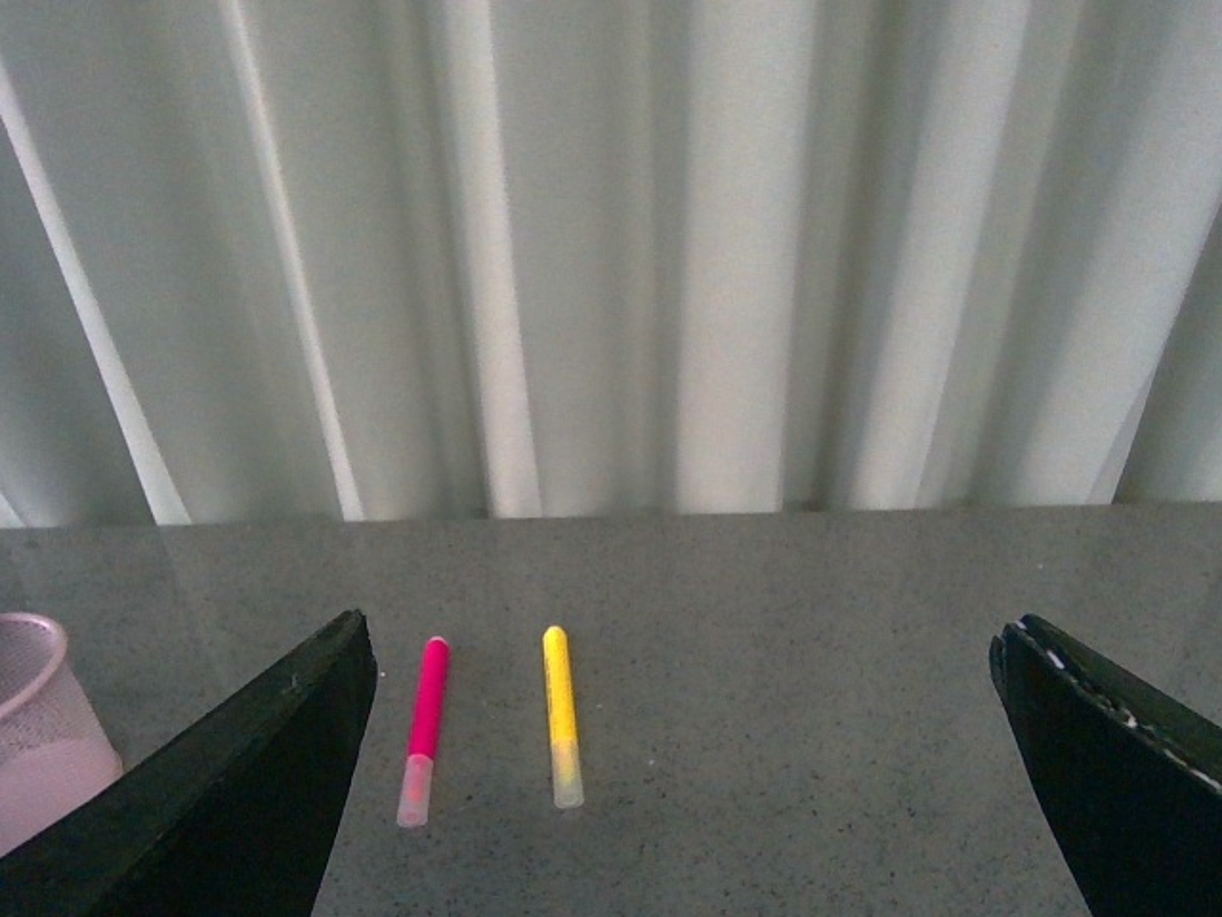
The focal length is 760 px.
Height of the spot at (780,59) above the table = 0.350 m
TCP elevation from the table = 0.290 m
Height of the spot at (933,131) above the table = 0.306 m
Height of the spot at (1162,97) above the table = 0.323 m
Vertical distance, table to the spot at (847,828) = 0.000 m
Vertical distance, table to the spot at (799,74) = 0.342 m
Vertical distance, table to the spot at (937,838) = 0.000 m
